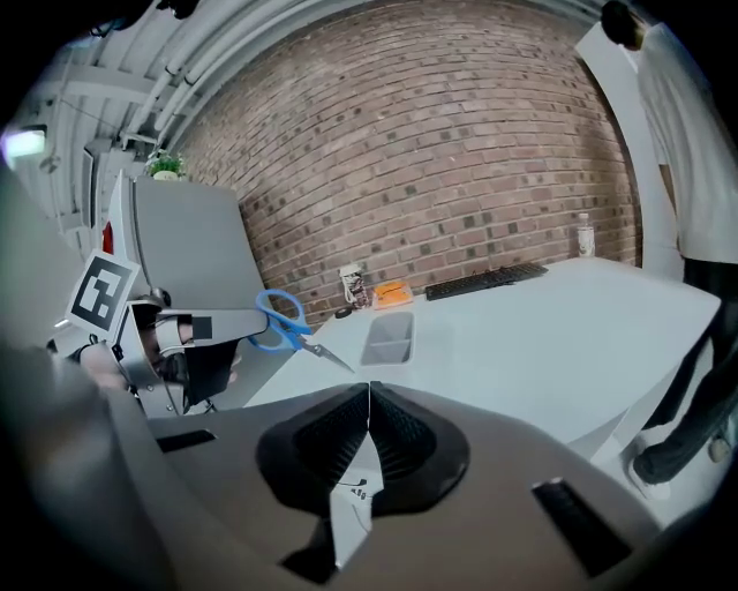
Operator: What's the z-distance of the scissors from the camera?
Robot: The camera is 18 cm from the scissors.
